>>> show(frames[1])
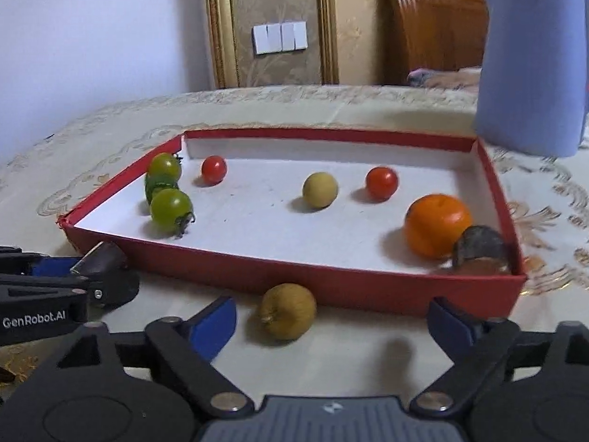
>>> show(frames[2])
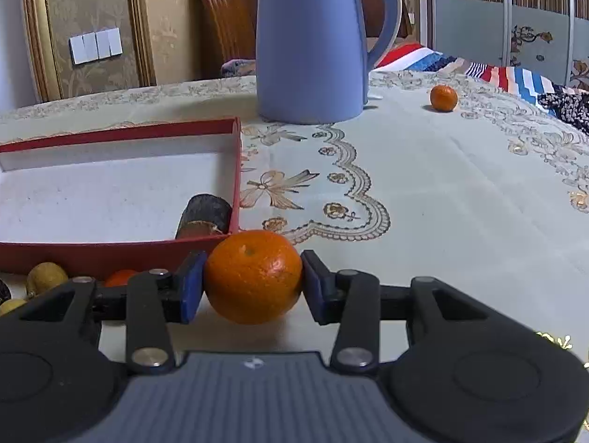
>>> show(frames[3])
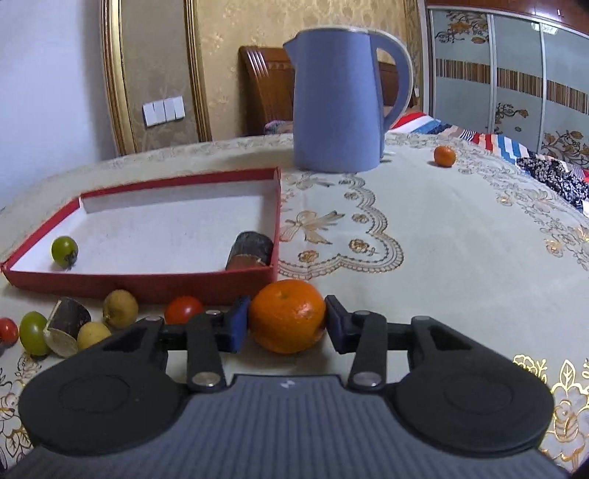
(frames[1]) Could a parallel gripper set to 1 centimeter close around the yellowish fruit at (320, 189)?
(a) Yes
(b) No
(b) No
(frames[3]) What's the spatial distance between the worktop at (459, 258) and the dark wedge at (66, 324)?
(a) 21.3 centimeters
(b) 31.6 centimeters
(b) 31.6 centimeters
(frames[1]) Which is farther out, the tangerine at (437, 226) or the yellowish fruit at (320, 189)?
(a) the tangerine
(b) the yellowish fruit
(b) the yellowish fruit
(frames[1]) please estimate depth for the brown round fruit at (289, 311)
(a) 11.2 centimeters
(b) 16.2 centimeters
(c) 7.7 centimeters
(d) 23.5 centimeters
(b) 16.2 centimeters
